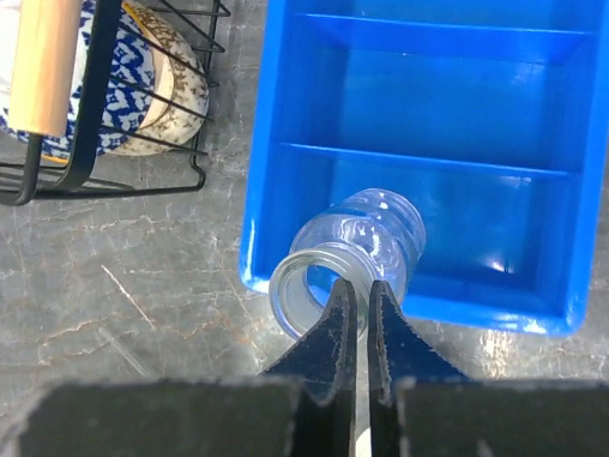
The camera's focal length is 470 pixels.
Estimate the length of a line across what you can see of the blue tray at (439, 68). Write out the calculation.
Real size: about 19.6 cm
Opposite edges: (259, 97), (606, 137)
Size in pixels = sqrt((606 - 259)^2 + (137 - 97)^2) = 349 px
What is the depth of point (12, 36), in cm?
26.5
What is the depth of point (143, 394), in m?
0.034
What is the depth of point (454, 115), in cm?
33.8
